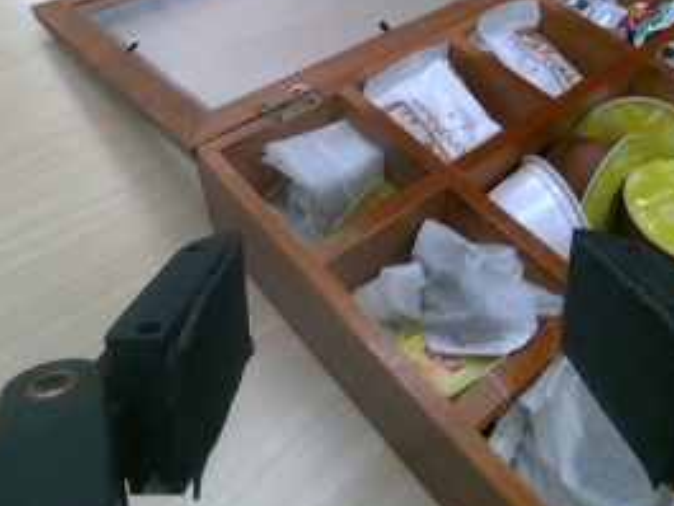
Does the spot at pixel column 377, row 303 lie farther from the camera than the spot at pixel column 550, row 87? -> No
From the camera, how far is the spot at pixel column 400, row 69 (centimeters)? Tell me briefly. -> I'd say 23.3 centimetres.
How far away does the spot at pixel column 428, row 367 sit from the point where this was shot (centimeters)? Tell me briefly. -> Around 16.4 centimetres.
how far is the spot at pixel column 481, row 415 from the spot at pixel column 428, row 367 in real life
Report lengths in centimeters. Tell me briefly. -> Roughly 2.3 centimetres.
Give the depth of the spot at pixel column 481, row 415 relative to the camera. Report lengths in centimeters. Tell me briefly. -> The spot at pixel column 481, row 415 sits about 14.6 centimetres away.
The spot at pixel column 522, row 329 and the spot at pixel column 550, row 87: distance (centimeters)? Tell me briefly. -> They're about 13.7 centimetres apart.
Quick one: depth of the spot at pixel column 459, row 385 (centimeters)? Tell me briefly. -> 15.6 centimetres or so.
